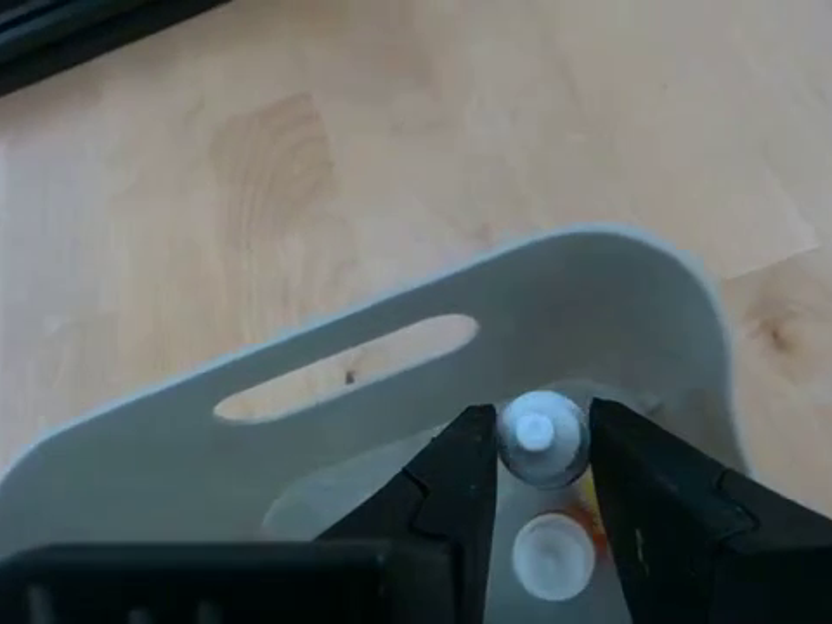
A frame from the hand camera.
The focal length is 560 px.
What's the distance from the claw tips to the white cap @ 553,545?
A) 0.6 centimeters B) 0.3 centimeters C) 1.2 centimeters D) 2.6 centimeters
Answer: D)
